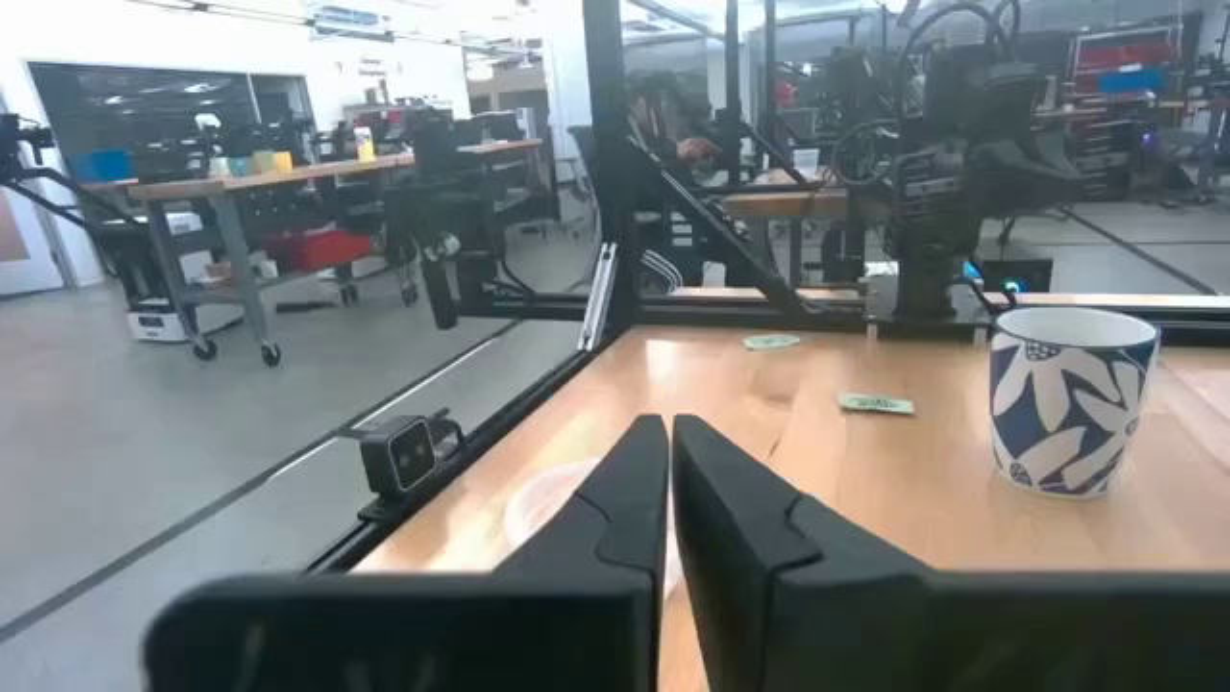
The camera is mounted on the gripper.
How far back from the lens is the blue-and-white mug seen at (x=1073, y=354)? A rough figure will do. 36 cm
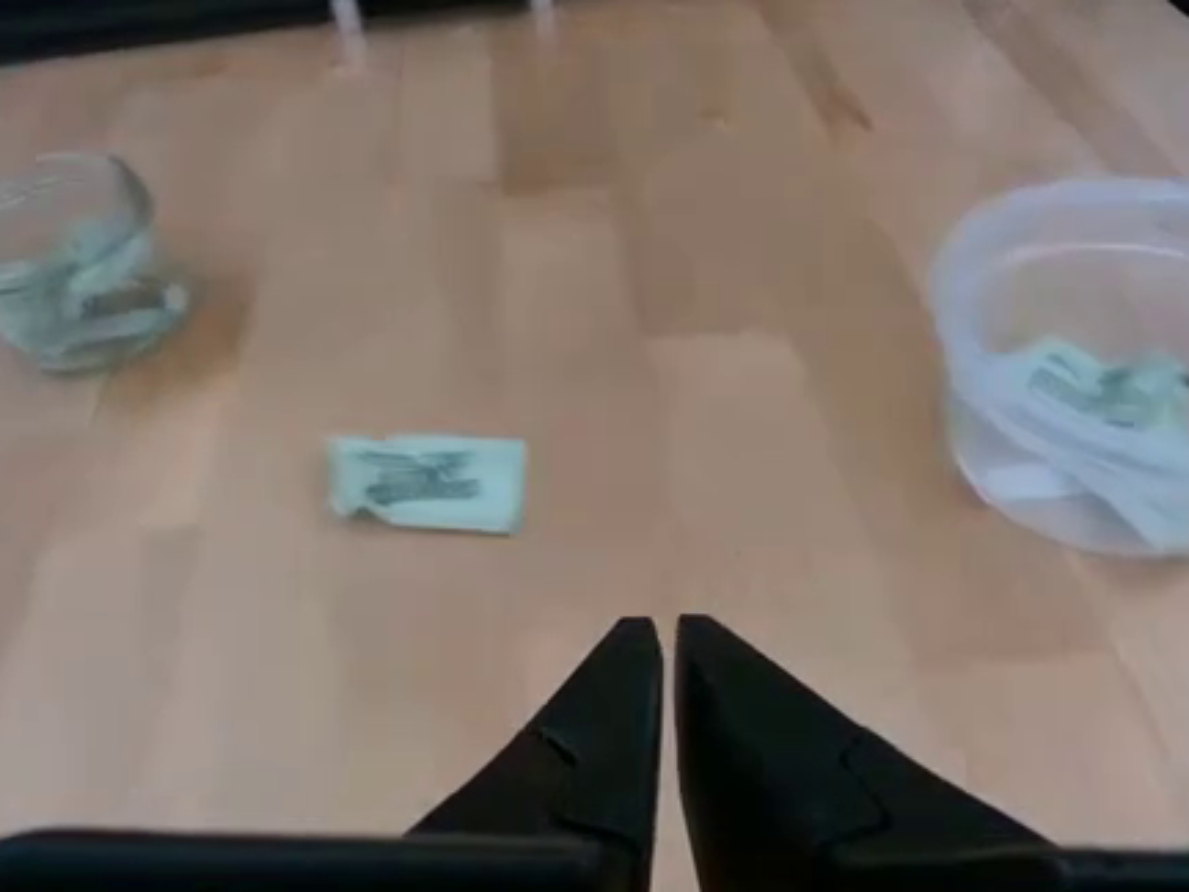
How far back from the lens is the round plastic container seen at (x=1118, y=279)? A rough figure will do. 26 cm
